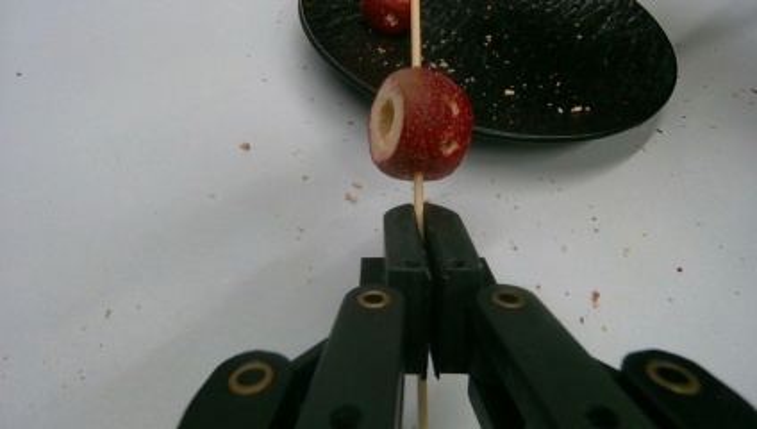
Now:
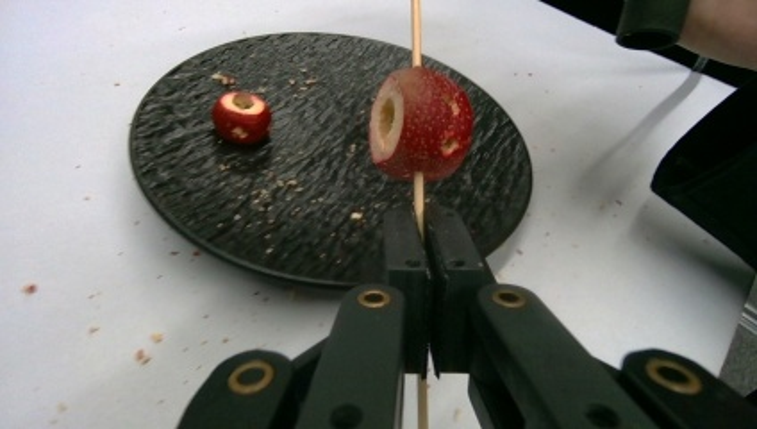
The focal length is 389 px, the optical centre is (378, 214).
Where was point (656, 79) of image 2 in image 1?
out of view
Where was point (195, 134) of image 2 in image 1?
[349, 22]
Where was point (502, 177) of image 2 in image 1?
[642, 61]
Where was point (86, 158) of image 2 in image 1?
[251, 48]
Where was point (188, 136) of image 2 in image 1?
[344, 23]
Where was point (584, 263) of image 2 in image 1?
[725, 142]
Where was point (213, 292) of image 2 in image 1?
hidden
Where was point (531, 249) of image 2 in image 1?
[669, 129]
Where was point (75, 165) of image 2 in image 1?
[245, 54]
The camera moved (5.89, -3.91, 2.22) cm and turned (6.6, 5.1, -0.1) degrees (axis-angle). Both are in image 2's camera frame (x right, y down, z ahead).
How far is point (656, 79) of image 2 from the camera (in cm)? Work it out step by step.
In image 1: out of view, so can't triangulate
Depth ≈ 37.6 cm
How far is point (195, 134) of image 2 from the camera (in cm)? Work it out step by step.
In image 1: (349, 22)
Lens distortion: small
Corrected for the turn = (349, 22) rotated by (-6.6, -5.1, 0.1) degrees = (316, 73)
Disparity in x = 316 − 195 = 121 px
Pixels from centre = 316 − 378 = -62 px
Depth = (focal length × move right − pixels from centre × move ahead) / disparity = (389 × 5.89 − (-62) × 2.22) / 121 = (2291.21 − (-137.64)) / 121 = 2428.85 / 121 = 20.1 cm
